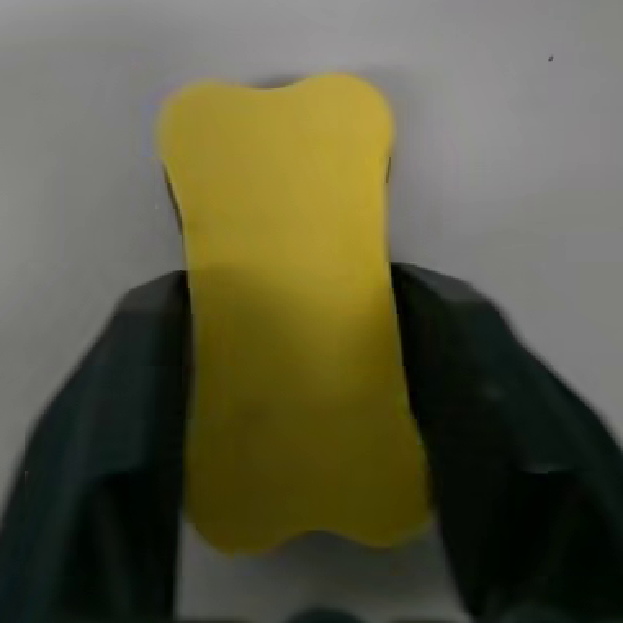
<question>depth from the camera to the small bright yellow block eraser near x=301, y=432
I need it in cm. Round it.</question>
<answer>9 cm</answer>
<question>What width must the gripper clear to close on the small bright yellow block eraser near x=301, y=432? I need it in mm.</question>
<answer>28 mm</answer>
